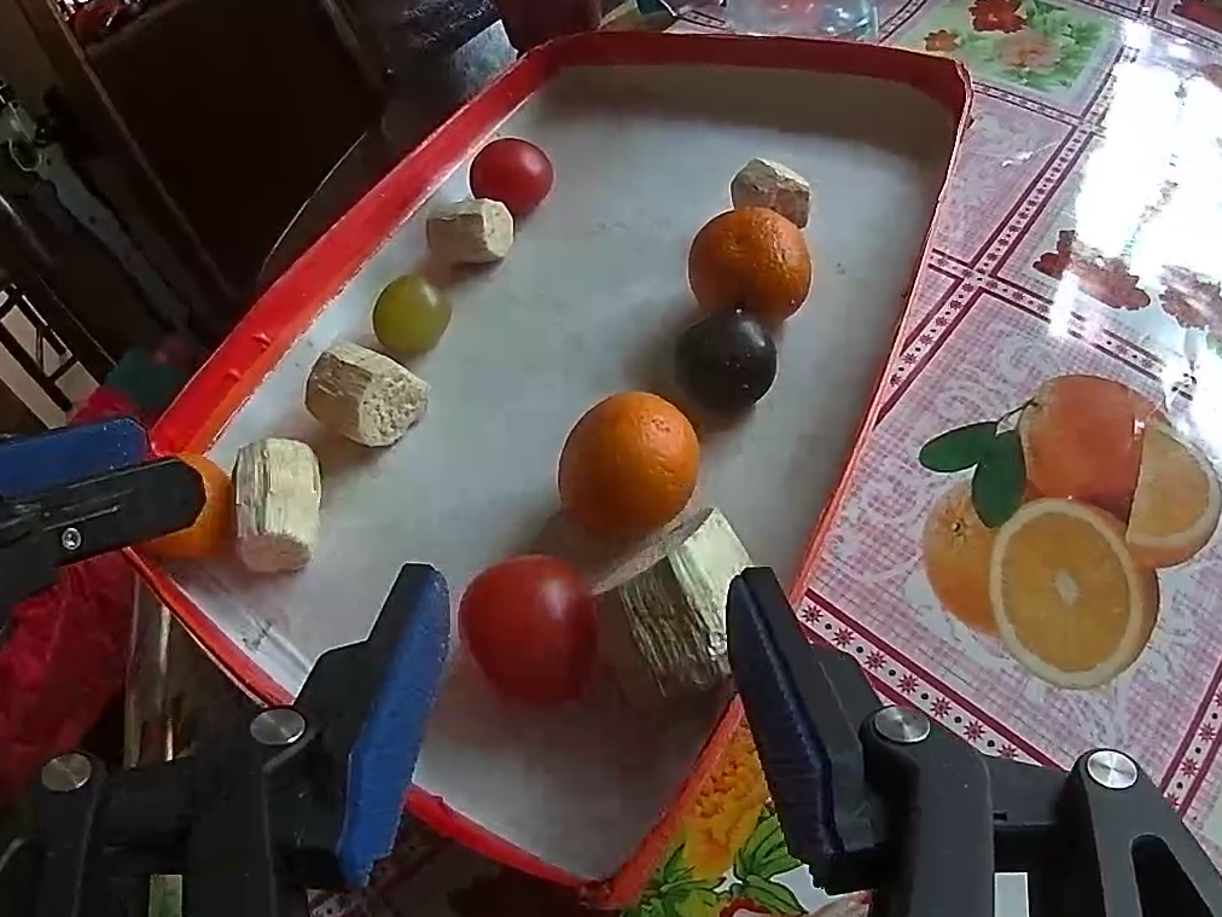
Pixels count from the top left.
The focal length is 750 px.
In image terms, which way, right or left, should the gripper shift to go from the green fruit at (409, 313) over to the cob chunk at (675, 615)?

right

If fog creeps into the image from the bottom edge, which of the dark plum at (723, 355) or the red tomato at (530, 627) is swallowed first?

the red tomato

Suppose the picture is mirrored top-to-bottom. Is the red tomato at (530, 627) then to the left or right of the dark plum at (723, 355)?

left

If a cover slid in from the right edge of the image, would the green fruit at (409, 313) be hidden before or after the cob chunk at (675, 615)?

after

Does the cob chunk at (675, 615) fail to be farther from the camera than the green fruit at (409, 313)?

yes

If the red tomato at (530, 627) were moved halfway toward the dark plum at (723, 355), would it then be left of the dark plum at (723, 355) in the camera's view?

yes

